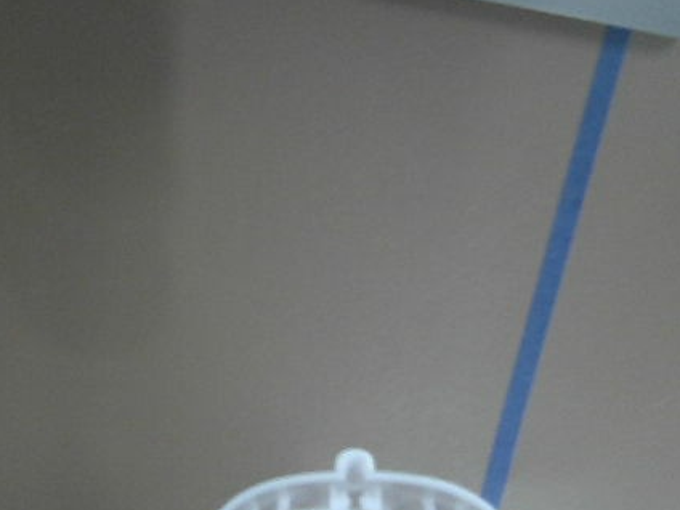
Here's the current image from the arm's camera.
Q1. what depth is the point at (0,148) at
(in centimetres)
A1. The point at (0,148) sits about 25.4 cm away.

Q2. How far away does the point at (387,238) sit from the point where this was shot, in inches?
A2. The point at (387,238) sits about 11.3 in away.

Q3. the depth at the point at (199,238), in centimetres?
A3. About 27.6 cm from the camera.

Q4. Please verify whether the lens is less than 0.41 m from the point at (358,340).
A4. yes

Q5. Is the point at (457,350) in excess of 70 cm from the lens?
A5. no

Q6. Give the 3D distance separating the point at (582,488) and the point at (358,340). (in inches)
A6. About 5.1 in, straight-line.

